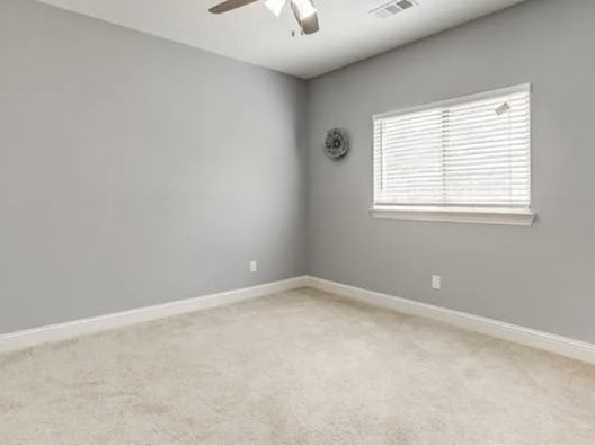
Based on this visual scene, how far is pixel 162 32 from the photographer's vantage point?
3.41 m

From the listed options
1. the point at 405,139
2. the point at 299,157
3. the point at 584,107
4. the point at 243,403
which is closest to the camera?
the point at 243,403

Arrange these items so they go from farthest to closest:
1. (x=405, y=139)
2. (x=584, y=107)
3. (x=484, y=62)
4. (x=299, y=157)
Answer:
(x=299, y=157) > (x=405, y=139) > (x=484, y=62) > (x=584, y=107)

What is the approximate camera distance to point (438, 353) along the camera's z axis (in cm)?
277

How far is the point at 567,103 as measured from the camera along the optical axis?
2.68 metres

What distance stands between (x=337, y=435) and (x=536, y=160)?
7.61 feet

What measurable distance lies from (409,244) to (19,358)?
319cm

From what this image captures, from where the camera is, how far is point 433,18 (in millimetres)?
3134

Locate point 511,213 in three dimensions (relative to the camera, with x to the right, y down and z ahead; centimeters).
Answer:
(160, -7, 297)

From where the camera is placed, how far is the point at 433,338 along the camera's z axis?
3.05 m

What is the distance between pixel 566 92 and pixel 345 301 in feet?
8.53

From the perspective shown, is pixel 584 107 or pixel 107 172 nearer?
pixel 584 107

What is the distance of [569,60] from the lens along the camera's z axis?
267cm

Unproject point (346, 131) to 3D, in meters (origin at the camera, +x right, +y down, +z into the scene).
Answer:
(0.53, -0.99, 4.26)

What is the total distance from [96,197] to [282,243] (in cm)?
205

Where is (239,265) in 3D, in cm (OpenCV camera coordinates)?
(-62, 45, 419)

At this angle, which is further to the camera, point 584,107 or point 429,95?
point 429,95

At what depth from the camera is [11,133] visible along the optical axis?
2.82 meters

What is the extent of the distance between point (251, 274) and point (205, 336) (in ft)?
4.10

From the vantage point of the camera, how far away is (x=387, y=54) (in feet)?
12.5

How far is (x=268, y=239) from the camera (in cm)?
444

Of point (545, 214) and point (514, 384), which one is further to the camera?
point (545, 214)

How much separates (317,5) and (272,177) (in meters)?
1.93
